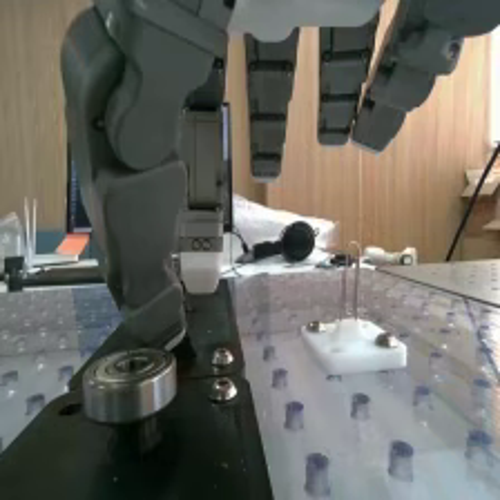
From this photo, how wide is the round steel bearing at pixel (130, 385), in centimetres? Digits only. 2.3
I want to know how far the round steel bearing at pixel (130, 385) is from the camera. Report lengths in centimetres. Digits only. 7.5
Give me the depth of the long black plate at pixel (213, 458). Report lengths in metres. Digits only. 0.075
